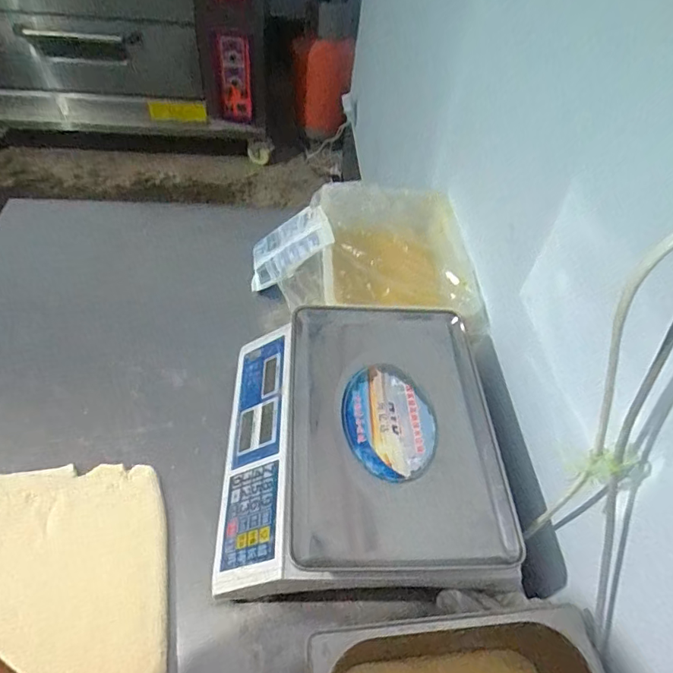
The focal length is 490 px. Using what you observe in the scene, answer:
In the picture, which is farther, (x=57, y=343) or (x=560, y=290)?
(x=57, y=343)

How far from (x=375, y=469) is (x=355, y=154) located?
202.4cm

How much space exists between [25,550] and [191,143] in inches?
90.53

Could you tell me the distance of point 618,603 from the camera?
44.1 cm

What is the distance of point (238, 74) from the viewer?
85.88 inches

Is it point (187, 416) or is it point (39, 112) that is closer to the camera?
point (187, 416)

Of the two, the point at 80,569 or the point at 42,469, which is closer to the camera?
the point at 80,569

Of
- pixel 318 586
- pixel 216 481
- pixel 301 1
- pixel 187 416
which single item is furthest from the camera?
pixel 301 1

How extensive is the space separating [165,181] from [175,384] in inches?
80.22

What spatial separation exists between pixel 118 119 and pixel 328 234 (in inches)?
81.36

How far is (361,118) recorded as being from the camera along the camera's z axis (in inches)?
83.34

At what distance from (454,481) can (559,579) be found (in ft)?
0.526

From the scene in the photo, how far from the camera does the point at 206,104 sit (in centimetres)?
231.7

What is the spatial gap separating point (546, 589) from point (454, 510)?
0.491 ft

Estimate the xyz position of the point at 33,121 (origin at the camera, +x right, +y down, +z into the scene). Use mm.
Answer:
(-1446, -1023, 2343)

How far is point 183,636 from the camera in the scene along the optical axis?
1.707 ft

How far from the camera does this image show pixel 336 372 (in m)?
0.616

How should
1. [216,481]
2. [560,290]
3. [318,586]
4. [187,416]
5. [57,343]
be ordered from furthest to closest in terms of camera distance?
[57,343] > [187,416] > [216,481] > [560,290] > [318,586]

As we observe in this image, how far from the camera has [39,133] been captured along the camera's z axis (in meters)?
2.373

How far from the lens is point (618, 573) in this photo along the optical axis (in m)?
0.441

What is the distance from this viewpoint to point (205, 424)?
66.7cm

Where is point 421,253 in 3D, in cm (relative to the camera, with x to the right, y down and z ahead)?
(13.8, -13.5, 79.9)

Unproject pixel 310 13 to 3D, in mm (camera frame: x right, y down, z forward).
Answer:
(-112, -1377, 2095)
